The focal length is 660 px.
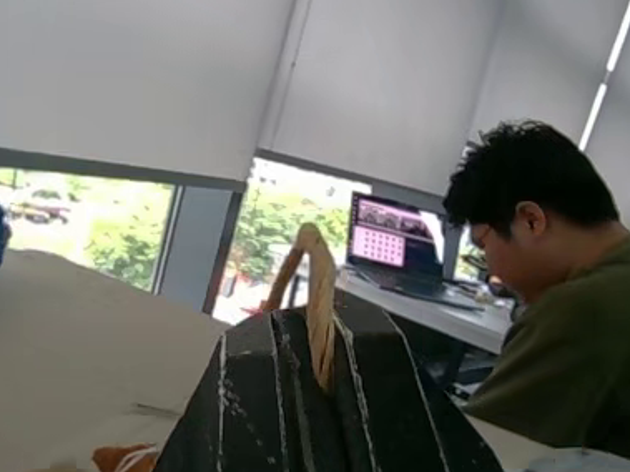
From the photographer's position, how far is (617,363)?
0.880 metres

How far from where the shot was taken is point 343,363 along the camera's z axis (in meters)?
0.071

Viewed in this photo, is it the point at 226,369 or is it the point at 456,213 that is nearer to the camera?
the point at 226,369

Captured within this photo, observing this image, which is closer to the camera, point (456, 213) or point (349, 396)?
point (349, 396)

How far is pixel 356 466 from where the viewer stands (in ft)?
0.197

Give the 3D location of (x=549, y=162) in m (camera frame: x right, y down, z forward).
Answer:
(0.322, -0.102, 0.965)

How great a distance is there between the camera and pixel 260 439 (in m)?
0.061

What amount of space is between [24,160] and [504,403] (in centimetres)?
79.7

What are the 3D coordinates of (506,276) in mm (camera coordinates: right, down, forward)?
(271, 60, 979)

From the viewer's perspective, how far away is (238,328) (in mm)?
79

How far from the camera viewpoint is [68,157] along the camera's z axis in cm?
109.7

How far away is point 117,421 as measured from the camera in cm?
47.0

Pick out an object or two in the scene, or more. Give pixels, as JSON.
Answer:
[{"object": "bag handle", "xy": [318, 291]}]

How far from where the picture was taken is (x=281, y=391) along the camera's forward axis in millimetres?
67

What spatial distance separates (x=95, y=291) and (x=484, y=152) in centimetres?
57.7

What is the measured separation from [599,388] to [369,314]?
2.928ft

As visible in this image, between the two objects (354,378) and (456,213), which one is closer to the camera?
(354,378)

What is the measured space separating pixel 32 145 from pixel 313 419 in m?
1.063
